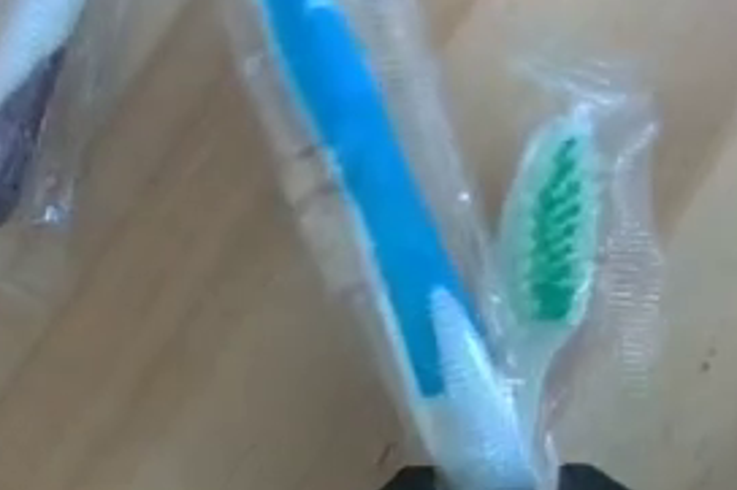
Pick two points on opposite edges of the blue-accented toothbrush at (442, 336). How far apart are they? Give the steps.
True size ~ 1.0 cm
Edges: (394, 355), (477, 323)
Size in the image = sqrt((477 - 394)**2 + (355 - 323)**2) = 89 px
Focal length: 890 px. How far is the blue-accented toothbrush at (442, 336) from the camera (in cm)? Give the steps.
Distance = focal length * true size / size in the image = 890 * 1.0 / 89 = 10.0 cm
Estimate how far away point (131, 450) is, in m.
0.113
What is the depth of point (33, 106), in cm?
11.3
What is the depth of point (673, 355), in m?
0.127
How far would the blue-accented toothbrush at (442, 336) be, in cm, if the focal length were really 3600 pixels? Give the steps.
Distance = focal length * true size / size in the image = 3600 * 1.0 / 89 = 40.4 cm
